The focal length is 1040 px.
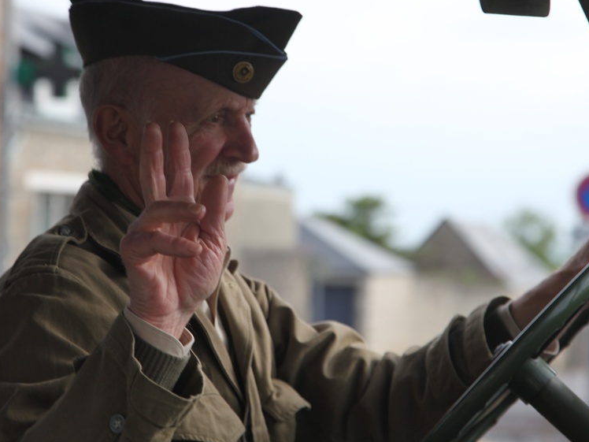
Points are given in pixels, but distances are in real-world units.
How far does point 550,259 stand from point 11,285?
1859 centimetres

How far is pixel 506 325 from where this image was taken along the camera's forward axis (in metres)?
1.84

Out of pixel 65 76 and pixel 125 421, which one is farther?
pixel 65 76

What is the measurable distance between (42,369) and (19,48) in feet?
48.2

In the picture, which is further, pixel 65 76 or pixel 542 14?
pixel 65 76

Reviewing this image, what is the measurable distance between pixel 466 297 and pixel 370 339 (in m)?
3.10

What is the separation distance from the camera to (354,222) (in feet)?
79.4

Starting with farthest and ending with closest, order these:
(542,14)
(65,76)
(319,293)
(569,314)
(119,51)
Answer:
(319,293) > (65,76) > (119,51) > (542,14) > (569,314)

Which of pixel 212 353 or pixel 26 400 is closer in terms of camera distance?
pixel 26 400

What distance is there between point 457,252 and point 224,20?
1055 centimetres

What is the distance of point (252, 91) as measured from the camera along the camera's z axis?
1.76 meters

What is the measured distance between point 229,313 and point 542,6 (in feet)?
2.49

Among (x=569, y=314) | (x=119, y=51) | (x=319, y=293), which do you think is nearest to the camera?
(x=569, y=314)

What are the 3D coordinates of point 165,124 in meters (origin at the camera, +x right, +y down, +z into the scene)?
(-0.21, -0.16, 1.70)

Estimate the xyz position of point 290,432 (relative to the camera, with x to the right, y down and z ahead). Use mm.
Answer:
(-8, 386, 1896)

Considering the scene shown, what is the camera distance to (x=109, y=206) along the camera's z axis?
5.64 ft

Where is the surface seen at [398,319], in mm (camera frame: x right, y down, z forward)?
(1757, 1671, 17674)

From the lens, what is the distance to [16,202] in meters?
14.8

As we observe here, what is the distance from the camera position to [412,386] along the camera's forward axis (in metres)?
1.95

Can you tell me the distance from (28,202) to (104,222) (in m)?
13.7

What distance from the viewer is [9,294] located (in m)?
1.49

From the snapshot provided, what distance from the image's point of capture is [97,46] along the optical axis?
1756mm

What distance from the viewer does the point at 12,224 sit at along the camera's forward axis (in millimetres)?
14779
